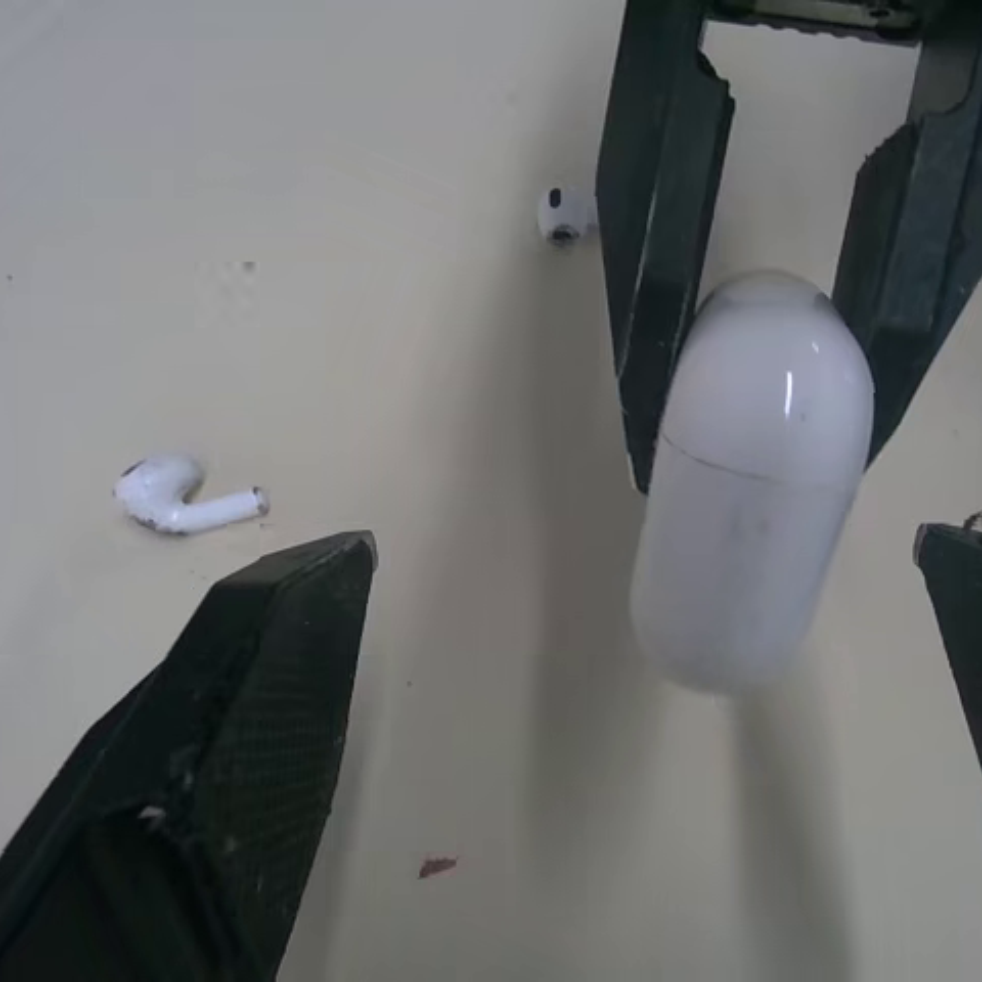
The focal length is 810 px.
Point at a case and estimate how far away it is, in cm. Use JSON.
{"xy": [751, 481], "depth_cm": 7.5}
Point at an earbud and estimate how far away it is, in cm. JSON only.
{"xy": [164, 504], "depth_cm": 17.1}
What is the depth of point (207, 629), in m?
0.07
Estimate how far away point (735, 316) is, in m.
0.08
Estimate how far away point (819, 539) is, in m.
0.08
